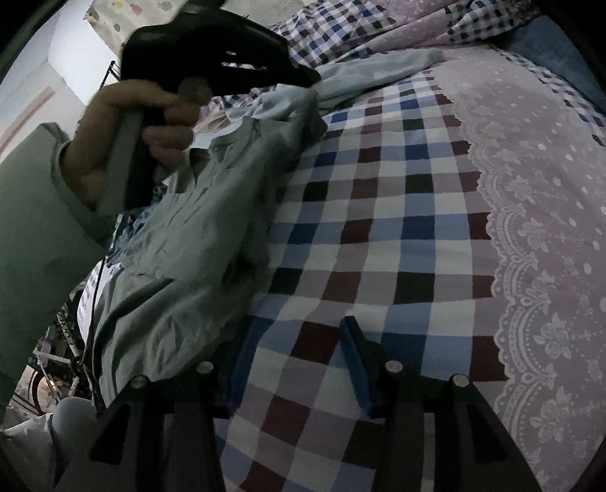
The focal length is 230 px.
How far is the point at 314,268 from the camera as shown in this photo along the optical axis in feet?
0.566

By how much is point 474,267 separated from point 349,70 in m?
0.389

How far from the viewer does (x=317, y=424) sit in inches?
3.84

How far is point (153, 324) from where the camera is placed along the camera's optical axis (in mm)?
182

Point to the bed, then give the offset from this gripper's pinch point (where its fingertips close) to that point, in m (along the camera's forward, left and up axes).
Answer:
(353, 259), offset (0.031, -0.037, 0.039)

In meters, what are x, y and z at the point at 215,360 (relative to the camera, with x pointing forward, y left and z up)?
(0.084, 0.034, -0.039)

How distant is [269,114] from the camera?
316 millimetres

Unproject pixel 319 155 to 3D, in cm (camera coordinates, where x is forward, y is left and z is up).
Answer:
(24.6, -2.3, 12.2)

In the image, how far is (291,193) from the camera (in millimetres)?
234

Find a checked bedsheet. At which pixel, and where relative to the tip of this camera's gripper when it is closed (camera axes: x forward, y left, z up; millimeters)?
(379, 212), offset (41, -61, 76)

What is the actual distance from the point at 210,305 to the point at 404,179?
0.618 feet

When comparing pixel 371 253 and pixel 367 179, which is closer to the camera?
pixel 371 253

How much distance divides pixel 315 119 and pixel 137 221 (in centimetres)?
58.3

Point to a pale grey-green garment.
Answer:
(197,242)

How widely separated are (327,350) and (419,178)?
6.02 inches

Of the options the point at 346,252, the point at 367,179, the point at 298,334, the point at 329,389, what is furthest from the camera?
the point at 367,179

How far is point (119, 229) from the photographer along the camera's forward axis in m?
0.610

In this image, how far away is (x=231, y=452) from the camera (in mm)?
105

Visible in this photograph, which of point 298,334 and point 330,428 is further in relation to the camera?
point 298,334

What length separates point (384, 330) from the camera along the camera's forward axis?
11.3 cm
